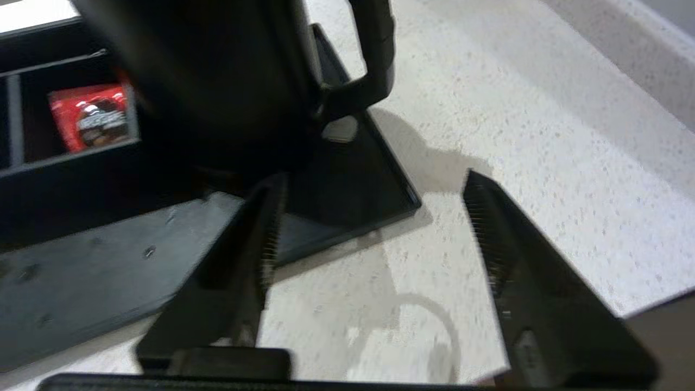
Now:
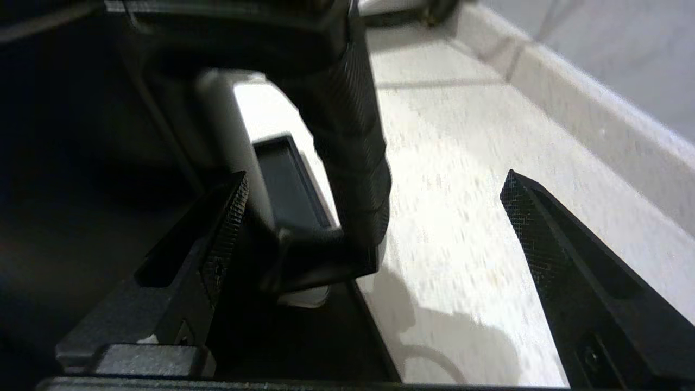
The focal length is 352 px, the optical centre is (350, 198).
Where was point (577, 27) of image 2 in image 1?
out of view
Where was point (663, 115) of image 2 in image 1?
out of view
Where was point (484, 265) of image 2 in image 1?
[468, 112]
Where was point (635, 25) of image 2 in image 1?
out of view
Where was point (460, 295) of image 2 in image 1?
[448, 130]
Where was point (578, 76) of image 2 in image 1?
out of view
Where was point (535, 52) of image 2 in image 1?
out of view
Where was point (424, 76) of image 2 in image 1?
out of view
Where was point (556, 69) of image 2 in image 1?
out of view
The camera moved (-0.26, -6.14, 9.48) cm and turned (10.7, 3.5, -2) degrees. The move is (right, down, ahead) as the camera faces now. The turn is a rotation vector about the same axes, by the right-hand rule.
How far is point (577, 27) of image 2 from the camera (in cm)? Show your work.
Same point in image 1: out of view, so can't triangulate
Estimated depth: about 31.8 cm
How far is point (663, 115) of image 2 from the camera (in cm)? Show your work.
Same point in image 1: out of view, so can't triangulate
Estimated depth: about 27.1 cm
